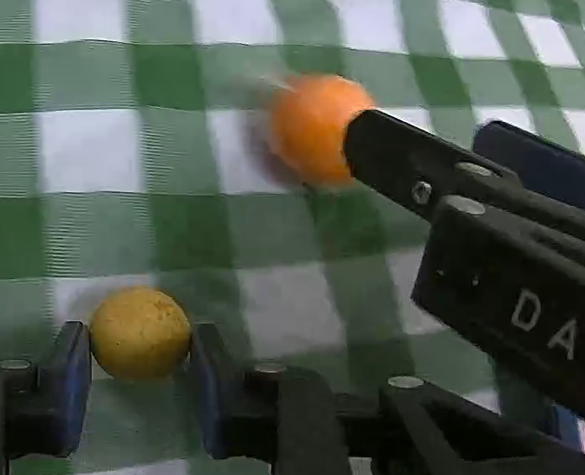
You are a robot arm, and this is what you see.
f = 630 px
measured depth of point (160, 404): 17.8 centimetres
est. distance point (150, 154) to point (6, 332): 7.6 centimetres
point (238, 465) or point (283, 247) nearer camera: point (238, 465)
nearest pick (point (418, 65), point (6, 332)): point (6, 332)
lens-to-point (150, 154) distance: 20.2 centimetres
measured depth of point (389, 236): 23.4 centimetres
